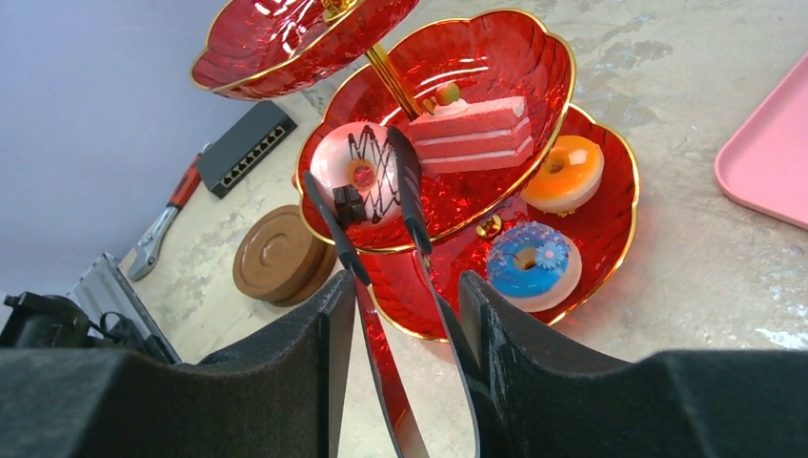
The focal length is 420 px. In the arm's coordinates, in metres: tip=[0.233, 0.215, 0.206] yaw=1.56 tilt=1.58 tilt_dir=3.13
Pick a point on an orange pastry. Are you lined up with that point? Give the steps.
Orange pastry: pixel (562, 186)
Going straight down, the gripper lands at: (535, 413)
Error right in the picture ≈ 0.061 m
Error up in the picture ≈ 0.119 m
Picture right, in the arm's axes = (cos(yaw), sin(yaw)) = (cos(1.56), sin(1.56)) = (0.011, 1.000)
Picture up, in the arm's axes = (-sin(yaw), cos(yaw)) = (-1.000, 0.011)
Move = error right × picture right + error up × picture up = 0.061 × (0.011, 1.000) + 0.119 × (-1.000, 0.011) = (-0.118, 0.062) m
New position = tip + move = (0.233, 0.215) + (-0.118, 0.062) = (0.115, 0.277) m
Distance to move = √((-0.118)² + 0.062²) = 0.133 m
Lined up (within 0.02 m)? 0.133 ≥ 0.02, so no
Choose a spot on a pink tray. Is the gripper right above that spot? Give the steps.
Pink tray: pixel (761, 161)
Going straight down, the gripper lands at: (535, 413)
Error right in the picture ≈ 0.194 m
Error up in the picture ≈ 0.143 m
Picture right, in the arm's axes = (cos(yaw), sin(yaw)) = (cos(1.56), sin(1.56)) = (0.011, 1.000)
Picture up, in the arm's axes = (-sin(yaw), cos(yaw)) = (-1.000, 0.011)
Move = error right × picture right + error up × picture up = 0.194 × (0.011, 1.000) + 0.143 × (-1.000, 0.011) = (-0.141, 0.196) m
New position = tip + move = (0.233, 0.215) + (-0.141, 0.196) = (0.092, 0.411) m
Distance to move = √((-0.141)² + 0.196²) = 0.241 m
Lined up (within 0.02 m)? 0.241 ≥ 0.02, so no
